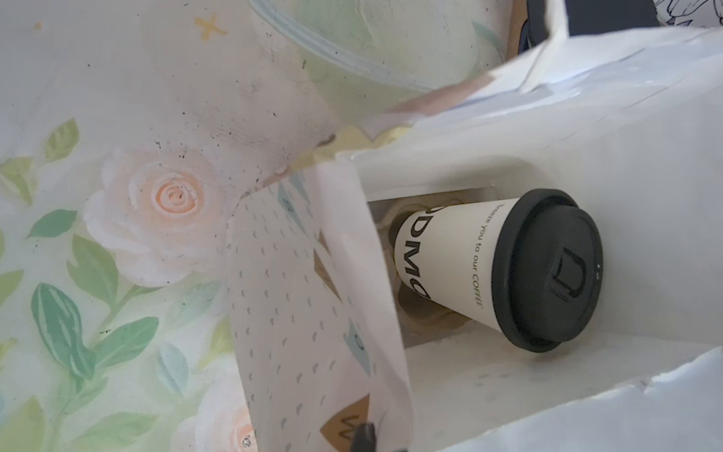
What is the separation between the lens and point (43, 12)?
286 mm

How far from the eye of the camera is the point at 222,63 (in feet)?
1.062

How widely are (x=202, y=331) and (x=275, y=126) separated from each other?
0.158m

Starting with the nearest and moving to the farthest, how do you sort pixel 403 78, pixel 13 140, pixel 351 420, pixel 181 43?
1. pixel 351 420
2. pixel 13 140
3. pixel 181 43
4. pixel 403 78

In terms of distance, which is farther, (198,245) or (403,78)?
(403,78)

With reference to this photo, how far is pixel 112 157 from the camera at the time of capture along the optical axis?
28.8 centimetres

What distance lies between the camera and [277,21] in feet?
1.131

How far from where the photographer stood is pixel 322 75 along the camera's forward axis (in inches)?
13.89

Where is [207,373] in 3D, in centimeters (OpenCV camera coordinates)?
(-10.9, 9.8, 29.1)

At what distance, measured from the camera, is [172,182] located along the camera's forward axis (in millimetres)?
299

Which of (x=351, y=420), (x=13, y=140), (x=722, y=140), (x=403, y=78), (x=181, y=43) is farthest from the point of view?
(x=403, y=78)

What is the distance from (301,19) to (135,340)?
0.896ft

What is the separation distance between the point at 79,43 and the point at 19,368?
0.677 ft

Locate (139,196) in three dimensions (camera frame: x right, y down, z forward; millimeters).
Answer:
(-156, -20, 291)

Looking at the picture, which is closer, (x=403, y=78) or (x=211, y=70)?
(x=211, y=70)

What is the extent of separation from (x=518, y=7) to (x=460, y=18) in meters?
0.079

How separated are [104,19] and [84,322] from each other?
20.2 cm

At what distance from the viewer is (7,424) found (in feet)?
0.822

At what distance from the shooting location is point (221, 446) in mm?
288

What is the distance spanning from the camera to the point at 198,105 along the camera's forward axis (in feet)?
1.026

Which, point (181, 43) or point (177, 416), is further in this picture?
point (181, 43)

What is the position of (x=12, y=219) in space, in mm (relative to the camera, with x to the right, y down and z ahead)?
(-221, -4, 264)

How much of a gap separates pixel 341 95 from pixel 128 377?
0.259 metres
